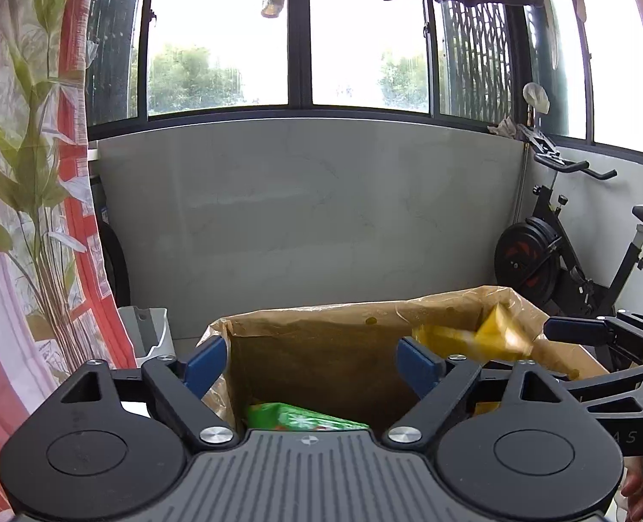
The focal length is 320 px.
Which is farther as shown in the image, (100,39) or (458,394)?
(100,39)

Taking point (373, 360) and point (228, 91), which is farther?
point (228, 91)

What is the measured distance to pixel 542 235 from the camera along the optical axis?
1283 mm

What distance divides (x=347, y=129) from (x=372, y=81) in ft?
1.194

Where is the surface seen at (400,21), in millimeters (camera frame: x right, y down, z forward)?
(428, -1267, 1304)

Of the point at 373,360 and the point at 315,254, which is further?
the point at 315,254

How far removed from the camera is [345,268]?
1.533m

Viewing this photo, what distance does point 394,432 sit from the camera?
0.203ft

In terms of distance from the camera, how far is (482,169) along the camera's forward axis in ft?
5.105

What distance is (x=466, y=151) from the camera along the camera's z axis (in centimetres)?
150.0

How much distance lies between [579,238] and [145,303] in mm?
2221

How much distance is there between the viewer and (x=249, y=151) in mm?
1227

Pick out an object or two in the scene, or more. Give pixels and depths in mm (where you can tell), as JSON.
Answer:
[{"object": "green snack bag", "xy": [303, 421]}, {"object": "brown cardboard box", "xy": [329, 353], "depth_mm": 288}, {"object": "exercise bike", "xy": [564, 250], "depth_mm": 1190}, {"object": "white bin", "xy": [149, 332], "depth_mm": 998}]

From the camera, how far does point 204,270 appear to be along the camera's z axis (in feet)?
4.421

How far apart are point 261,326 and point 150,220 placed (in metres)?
1.163

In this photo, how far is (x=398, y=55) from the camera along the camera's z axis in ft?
4.507

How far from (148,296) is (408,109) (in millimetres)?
1574

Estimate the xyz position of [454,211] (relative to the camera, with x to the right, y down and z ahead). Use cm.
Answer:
(71.3, -26.7, 159.4)
